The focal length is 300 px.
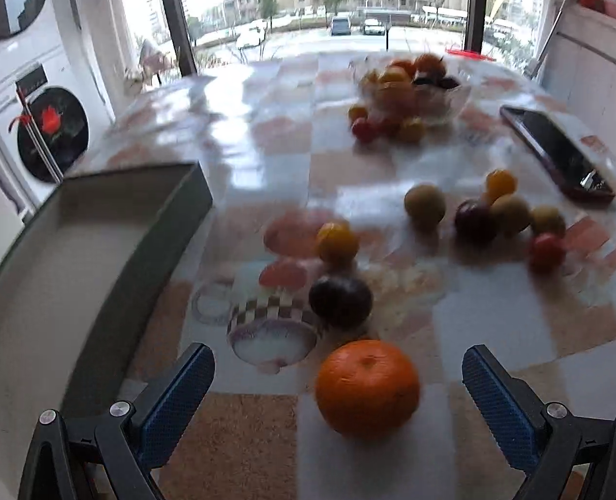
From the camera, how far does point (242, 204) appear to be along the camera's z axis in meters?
0.21

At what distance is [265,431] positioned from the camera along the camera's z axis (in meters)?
0.11

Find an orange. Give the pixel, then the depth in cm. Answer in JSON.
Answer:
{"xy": [366, 388], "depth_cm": 8.7}

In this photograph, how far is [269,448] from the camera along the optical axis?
106 millimetres

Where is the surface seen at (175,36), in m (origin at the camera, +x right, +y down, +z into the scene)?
(-0.814, -1.254, 1.311)

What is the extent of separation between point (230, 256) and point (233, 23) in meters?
3.30

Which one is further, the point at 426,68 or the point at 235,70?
the point at 235,70

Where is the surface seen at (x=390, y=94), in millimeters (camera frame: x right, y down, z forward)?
(69, -138, 230)

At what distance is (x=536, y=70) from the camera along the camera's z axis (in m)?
1.08

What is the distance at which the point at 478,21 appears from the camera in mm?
1138

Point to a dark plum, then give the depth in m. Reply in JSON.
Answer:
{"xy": [340, 300], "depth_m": 0.127}

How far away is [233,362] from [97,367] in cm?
7.4

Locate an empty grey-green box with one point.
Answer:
(62, 258)

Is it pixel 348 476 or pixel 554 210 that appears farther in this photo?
pixel 554 210

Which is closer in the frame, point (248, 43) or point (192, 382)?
point (192, 382)

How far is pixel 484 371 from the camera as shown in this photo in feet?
0.28

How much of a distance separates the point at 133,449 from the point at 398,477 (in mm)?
98

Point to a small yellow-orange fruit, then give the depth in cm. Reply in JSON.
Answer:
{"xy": [336, 240], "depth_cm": 15.1}

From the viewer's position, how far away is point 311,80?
0.38 metres

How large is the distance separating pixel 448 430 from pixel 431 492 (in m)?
0.03

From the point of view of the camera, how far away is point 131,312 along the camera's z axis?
0.14m
